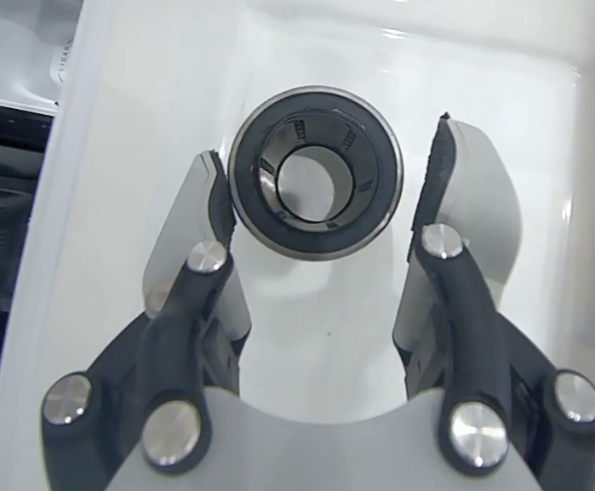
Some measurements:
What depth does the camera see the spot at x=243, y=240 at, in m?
0.191 m
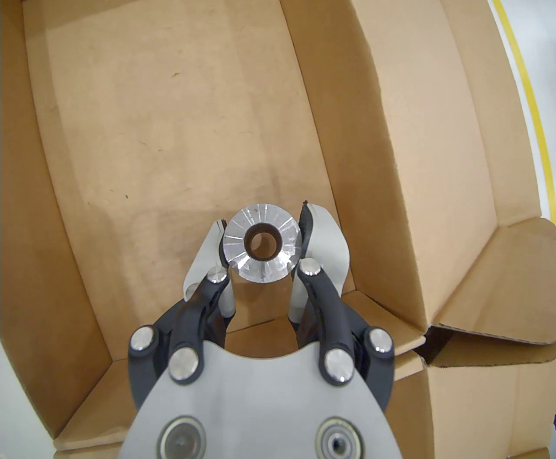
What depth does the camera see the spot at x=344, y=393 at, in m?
0.052 m
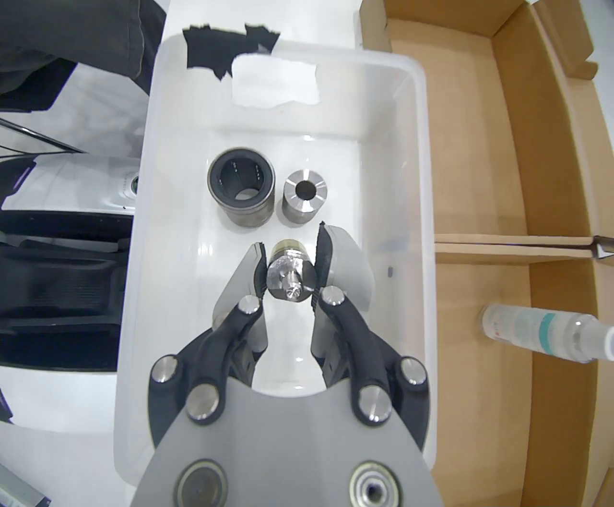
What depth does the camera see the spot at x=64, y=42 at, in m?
0.250 m
